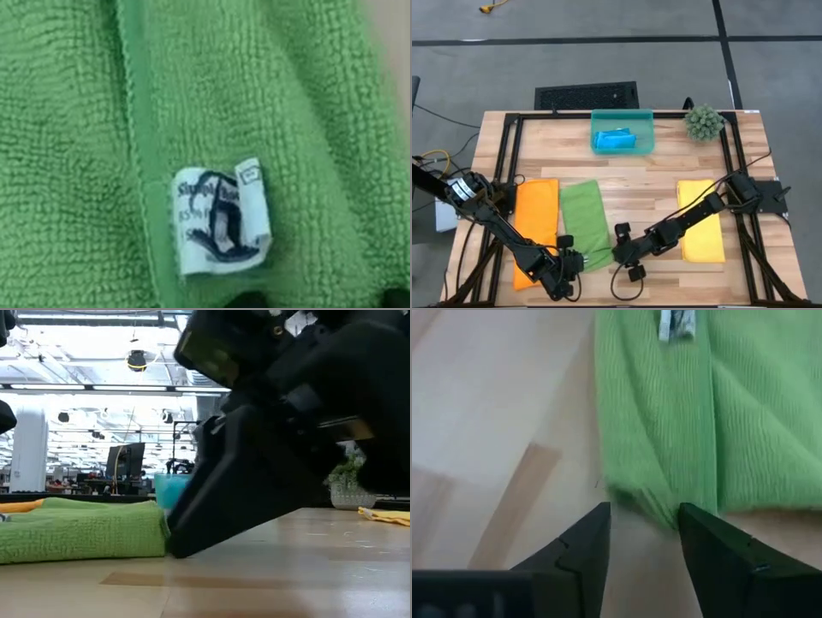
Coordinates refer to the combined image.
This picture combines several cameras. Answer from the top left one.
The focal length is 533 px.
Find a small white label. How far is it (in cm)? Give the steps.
Pixel: (220, 220)
Edges: (212, 170), (229, 274)
Apparent size = √((229 - 212)² + (274 - 170)²) = 105 px
Actual size ≈ 2.1 cm
Depth = focal length · actual size / apparent size = 533 · 2.1 / 105 = 10.7 cm
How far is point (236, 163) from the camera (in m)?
0.106
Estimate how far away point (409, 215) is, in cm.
10.3
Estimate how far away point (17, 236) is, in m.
0.110
